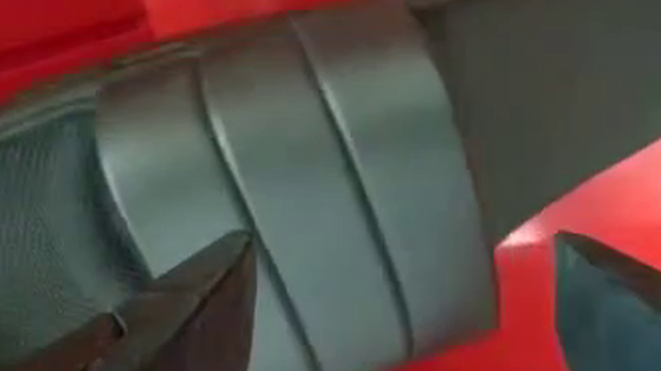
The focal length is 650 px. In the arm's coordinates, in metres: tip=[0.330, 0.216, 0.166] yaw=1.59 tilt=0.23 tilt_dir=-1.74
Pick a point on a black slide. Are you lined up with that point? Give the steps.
Black slide: pixel (313, 166)
Going straight down, the gripper lands at: (468, 85)
Gap right in the picture ≈ -0.025 m
Gap up in the picture ≈ 0.006 m (measured in the arm's xy plane; from this camera angle, the point appears below the landing spot)
Picture right, in the arm's axes = (cos(yaw), sin(yaw)) = (cos(1.59), sin(1.59)) = (-0.019, 1.000)
Picture up, in the arm's axes = (-sin(yaw), cos(yaw)) = (-1.000, -0.019)
Move = gap right * picture right + gap up * picture up = -0.025 * (-0.019, 1.000) + 0.006 * (-1.000, -0.019) = (-0.006, -0.025) m
Goal = tip + move = (0.330, 0.216) + (-0.006, -0.025) = (0.324, 0.191) m
Distance to move = sqrt((-0.006)^2 + (-0.025)^2) = 0.026 m
Lined up (within 0.02 m)? 0.026 >= 0.02, so no
